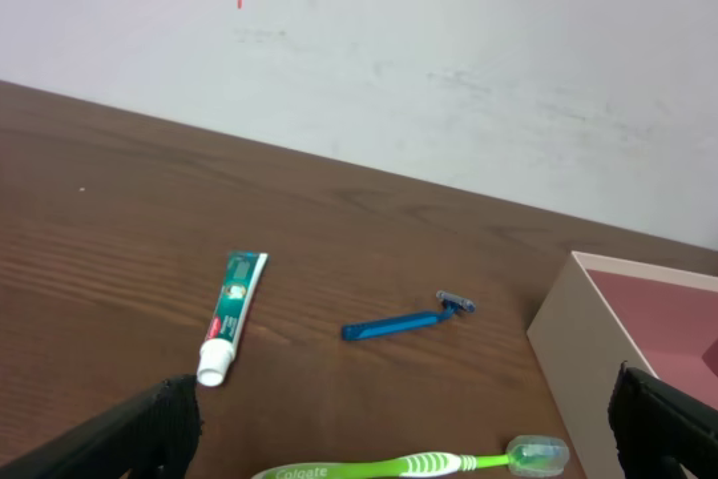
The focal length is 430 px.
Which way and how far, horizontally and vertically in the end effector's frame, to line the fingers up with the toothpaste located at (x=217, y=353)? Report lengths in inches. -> 4.4 to the left; 4.3 down
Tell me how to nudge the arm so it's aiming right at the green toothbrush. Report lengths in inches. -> 3.4 to the right; 6.5 down
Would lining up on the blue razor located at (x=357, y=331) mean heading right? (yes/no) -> no
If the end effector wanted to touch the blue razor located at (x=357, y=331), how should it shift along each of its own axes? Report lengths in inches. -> 1.2 to the left; 5.3 down; 7.7 forward
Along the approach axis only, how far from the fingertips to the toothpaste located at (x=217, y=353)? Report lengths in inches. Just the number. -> 5.5
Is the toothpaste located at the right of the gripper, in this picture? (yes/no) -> no
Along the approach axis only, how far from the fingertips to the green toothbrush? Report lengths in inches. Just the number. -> 4.3
